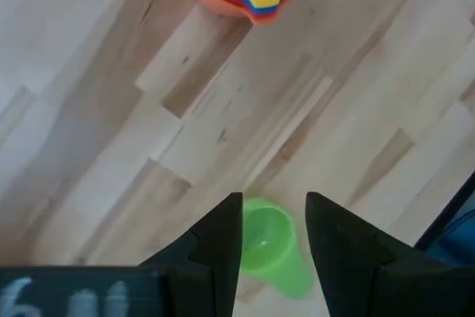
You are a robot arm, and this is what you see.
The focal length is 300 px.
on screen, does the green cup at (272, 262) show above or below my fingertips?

The green cup at (272, 262) appears below the fingertips in the photo.

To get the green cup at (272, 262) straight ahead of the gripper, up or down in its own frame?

It's down in the gripper's frame.

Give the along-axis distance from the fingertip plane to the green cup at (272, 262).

It's 0.122 m.

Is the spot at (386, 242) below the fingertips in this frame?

Yes.

